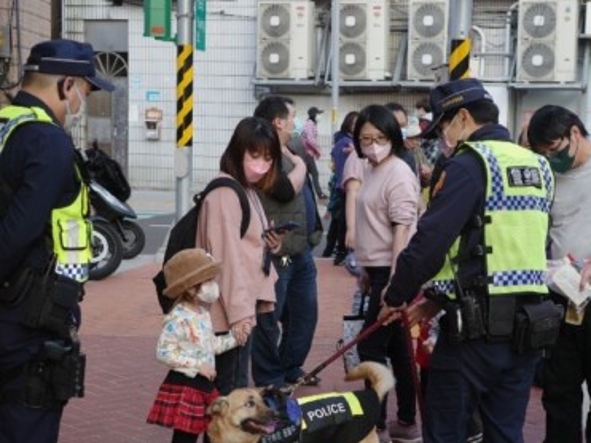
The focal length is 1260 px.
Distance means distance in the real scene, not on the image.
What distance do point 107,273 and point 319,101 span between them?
1090 centimetres

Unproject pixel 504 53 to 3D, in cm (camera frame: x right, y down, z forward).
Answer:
(372, -300, 2256)

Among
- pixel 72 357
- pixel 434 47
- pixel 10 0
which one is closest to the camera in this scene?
pixel 72 357

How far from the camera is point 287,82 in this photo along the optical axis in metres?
22.8

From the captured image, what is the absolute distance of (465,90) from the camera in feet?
17.2

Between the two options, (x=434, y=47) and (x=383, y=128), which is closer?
(x=383, y=128)

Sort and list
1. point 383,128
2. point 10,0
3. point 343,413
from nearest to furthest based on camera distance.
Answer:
1. point 343,413
2. point 383,128
3. point 10,0

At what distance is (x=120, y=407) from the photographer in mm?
7848

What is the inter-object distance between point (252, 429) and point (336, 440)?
1.38 ft

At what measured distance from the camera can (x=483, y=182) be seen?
4.95 meters

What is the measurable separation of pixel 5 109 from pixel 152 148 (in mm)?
19065

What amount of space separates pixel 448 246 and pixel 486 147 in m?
0.44

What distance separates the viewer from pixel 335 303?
12.0 meters

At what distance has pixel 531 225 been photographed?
5043 mm

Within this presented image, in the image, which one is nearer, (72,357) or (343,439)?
(72,357)

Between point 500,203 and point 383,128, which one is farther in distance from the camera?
point 383,128

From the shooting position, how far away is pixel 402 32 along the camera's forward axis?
22904mm

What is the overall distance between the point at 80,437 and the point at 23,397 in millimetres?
2695

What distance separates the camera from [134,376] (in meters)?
8.69

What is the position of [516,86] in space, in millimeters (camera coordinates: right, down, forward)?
(3928, -2387, 22398)

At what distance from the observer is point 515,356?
16.6ft

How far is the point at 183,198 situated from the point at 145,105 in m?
9.04

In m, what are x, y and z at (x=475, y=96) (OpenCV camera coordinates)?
(0.74, -0.52, 5.22)
